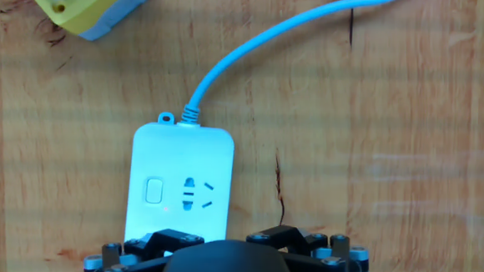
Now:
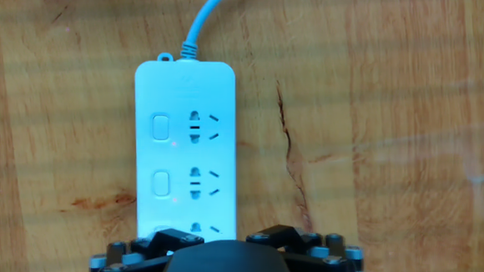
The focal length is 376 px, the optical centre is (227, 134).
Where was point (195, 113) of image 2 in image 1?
[190, 180]
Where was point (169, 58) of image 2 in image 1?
[170, 119]
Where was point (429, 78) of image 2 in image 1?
[429, 159]
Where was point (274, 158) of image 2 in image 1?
[267, 226]
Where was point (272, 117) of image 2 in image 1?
[268, 184]
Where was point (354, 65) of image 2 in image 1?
[355, 140]
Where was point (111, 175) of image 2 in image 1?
[100, 229]
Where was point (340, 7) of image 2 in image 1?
[346, 80]
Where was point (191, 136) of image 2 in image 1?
[184, 202]
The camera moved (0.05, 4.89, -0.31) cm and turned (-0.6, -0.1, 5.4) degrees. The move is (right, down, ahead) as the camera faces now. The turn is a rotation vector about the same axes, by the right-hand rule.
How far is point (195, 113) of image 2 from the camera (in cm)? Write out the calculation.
In image 1: (190, 180)
Lens distortion: small
With the camera's turn undone = (190, 180) rotated by (0.6, 0.1, -5.4) degrees = (195, 179)
Disparity in y = 179 - 113 = 66 px
Pixels from centre = 179 - 134 = 45 px
Depth = (focal length * move down - pixels from centre * move ahead) / disparity = (376 * 4.89 - 45 * (-0.31)) / 66 = (1838.64 - (-13.95)) / 66 = 1852.59 / 66 = 28.1 cm
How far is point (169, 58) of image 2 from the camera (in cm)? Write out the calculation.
In image 1: (170, 119)
Lens distortion: small
With the camera's turn undone = (170, 119) rotated by (0.6, 0.1, -5.4) degrees = (169, 120)
Disparity in y = 120 - 58 = 62 px
Pixels from centre = 120 - 134 = -14 px
Depth = (focal length * move down - pixels from centre * move ahead) / disparity = (376 * 4.89 - (-14) * (-0.31)) / 62 = (1838.64 - 4.34) / 62 = 1834.3 / 62 = 29.6 cm
